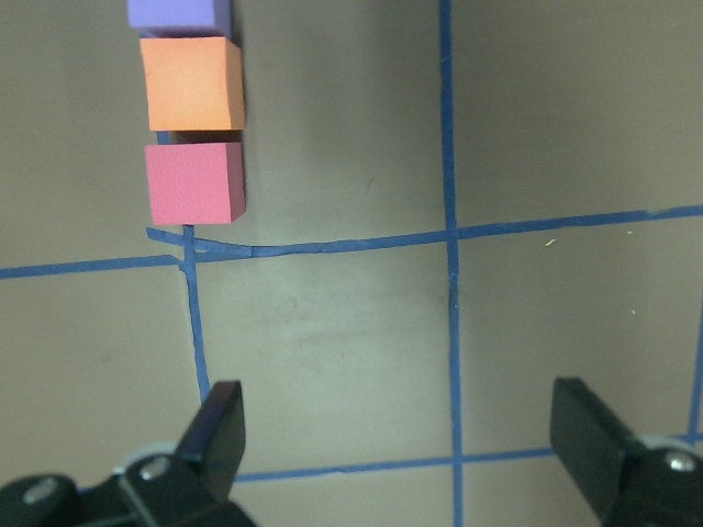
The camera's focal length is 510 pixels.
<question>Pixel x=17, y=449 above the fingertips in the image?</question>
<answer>No.</answer>
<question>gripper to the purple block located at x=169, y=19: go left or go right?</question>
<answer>Left.</answer>
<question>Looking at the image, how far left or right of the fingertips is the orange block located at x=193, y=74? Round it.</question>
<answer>13 cm left.</answer>
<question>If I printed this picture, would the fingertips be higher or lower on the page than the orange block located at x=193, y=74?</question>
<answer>Lower.</answer>
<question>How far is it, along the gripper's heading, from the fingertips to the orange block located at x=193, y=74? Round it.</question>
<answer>Approx. 23 cm.</answer>
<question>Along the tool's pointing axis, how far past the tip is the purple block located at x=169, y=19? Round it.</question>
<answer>Approx. 22 cm.</answer>
